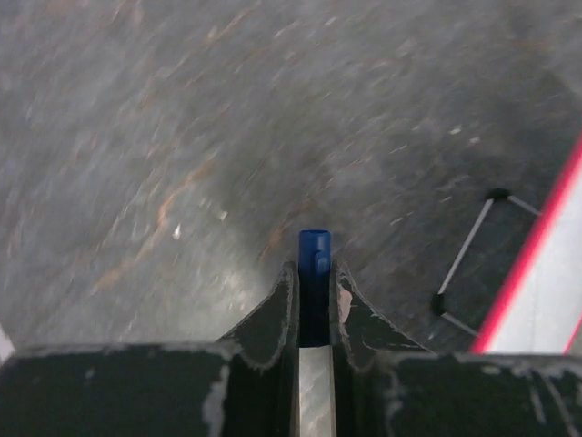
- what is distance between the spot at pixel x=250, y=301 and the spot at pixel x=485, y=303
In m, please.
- It comes to 0.26 m.
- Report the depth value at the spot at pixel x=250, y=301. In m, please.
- About 0.40 m from the camera.
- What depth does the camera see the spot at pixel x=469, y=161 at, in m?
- The spot at pixel x=469, y=161 sits about 0.42 m away.
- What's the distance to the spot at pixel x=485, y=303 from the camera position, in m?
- It's about 0.42 m away.
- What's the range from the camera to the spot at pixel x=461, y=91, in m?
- Depth: 0.42 m.
